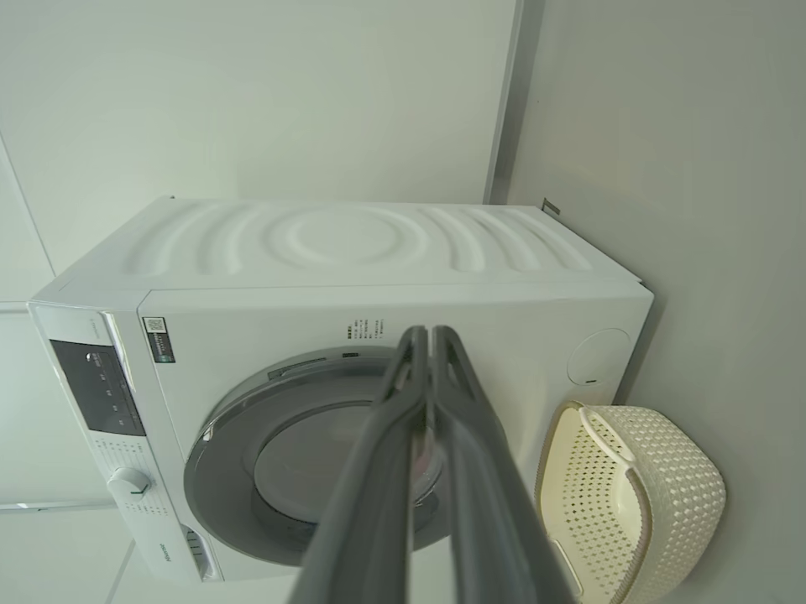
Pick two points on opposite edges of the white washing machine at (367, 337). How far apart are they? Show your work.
Physical size ≈ 78.6 cm
Edge pixels: (85, 434), (606, 256)
Apparent size = √((606 − 85)² + (434 − 256)²) = 551 px
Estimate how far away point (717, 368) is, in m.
0.506
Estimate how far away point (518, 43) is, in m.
0.891
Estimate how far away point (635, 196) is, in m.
0.672
